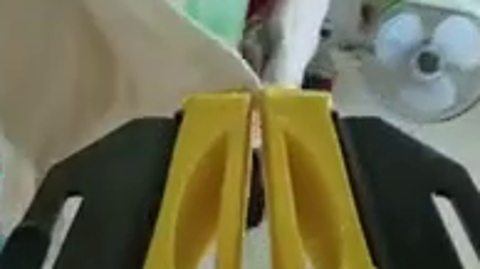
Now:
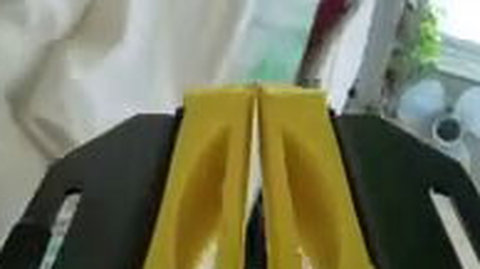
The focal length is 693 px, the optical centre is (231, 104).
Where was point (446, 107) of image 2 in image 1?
[423, 39]
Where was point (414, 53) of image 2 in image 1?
out of view
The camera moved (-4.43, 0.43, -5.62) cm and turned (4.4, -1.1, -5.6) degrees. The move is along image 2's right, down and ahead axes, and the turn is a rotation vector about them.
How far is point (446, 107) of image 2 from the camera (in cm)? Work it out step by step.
Same point in image 1: (423, 39)
Lens distortion: too large to triangulate
Depth by eye ≈ 252.2 cm
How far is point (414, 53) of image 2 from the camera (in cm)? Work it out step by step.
Same point in image 1: out of view, so can't triangulate
Depth by eye ≈ 286.7 cm
